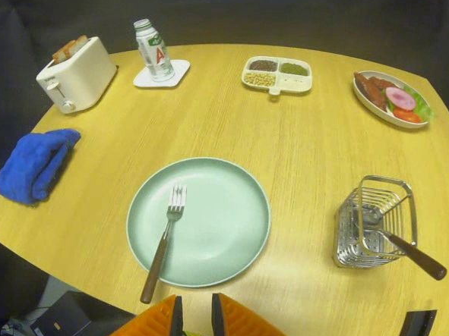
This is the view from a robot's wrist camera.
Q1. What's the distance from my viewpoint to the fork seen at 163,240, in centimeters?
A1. The depth is 33 cm.

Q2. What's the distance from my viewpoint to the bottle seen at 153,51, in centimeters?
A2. The depth is 48 cm.

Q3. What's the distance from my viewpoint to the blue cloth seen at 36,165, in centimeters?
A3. The depth is 42 cm.

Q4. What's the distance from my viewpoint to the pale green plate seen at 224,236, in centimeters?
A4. The depth is 34 cm.

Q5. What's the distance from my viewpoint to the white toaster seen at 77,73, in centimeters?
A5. The depth is 49 cm.

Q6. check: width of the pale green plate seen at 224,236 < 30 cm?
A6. yes

